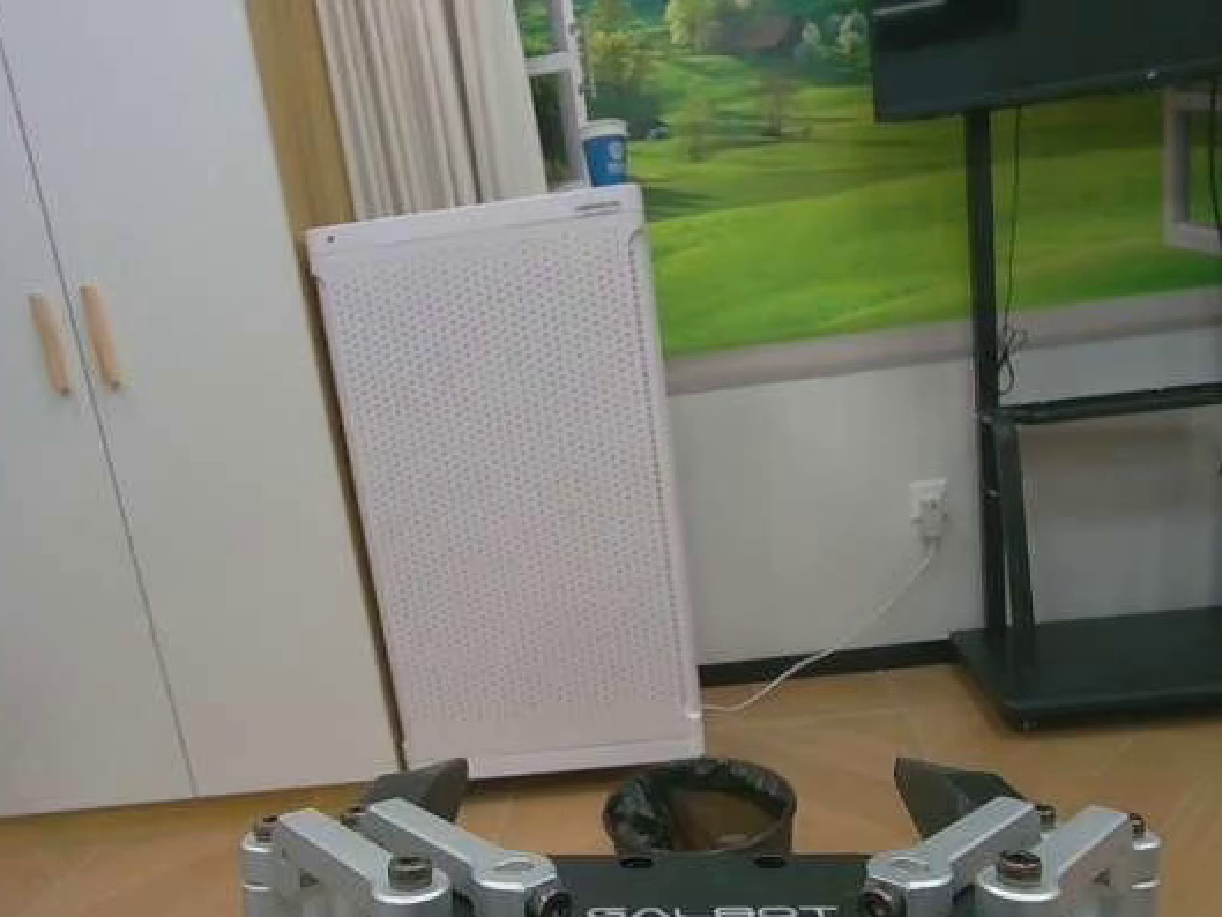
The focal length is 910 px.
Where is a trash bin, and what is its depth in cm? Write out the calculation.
Position in the image: (696, 807)
Opposite edges: (603, 808), (795, 805)
Size in pixels = √((795 − 603)² + (808 − 805)²) = 192 px
Physical size ≈ 22.9 cm
Distance from the camera = focal length × physical size ÷ size in pixels = 910 × 22.9 ÷ 192 = 108.5 cm
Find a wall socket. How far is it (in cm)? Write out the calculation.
Position in the image: (927, 495)
Opposite edges: (928, 481), (928, 539)
Size in pixels = 539 − 481 = 58 px
Physical size ≈ 12.8 cm
Distance from the camera = focal length × physical size ÷ size in pixels = 910 × 12.8 ÷ 58 = 200.8 cm
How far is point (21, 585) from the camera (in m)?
1.64
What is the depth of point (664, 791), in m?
1.18
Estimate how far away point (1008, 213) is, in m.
1.88
